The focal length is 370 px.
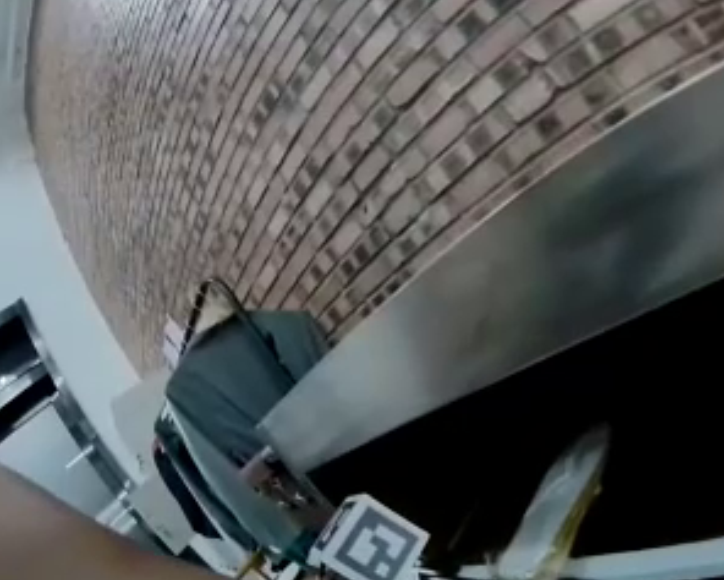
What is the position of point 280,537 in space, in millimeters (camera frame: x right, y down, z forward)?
(-245, 572, 822)

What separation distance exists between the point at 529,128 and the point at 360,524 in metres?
0.643

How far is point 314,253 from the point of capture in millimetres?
1070

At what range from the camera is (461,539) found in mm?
446

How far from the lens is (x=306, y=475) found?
42.2cm

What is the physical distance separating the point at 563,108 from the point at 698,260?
55.8cm

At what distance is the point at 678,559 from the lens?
6.56 inches

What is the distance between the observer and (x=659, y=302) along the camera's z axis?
126 millimetres

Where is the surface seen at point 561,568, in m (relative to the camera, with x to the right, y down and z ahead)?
(0.175, 0.272, 0.255)

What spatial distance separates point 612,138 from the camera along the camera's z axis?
4.96 inches

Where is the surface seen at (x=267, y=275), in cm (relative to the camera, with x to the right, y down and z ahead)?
(-29.4, -4.9, 125.3)

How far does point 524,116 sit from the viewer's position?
599mm

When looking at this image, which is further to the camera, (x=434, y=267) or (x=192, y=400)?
(x=192, y=400)

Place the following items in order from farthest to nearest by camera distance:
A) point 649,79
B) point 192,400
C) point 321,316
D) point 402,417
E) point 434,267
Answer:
point 321,316 → point 192,400 → point 649,79 → point 402,417 → point 434,267

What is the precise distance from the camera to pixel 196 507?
1.407 m

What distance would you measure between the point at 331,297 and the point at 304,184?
0.983 feet

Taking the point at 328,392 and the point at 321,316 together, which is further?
the point at 321,316

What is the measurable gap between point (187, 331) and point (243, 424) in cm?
47.2

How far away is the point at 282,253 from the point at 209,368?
1.237ft

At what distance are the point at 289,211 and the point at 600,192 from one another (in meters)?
1.006

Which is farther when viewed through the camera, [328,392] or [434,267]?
[328,392]

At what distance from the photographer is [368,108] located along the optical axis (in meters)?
0.815

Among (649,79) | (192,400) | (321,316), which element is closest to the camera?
(649,79)
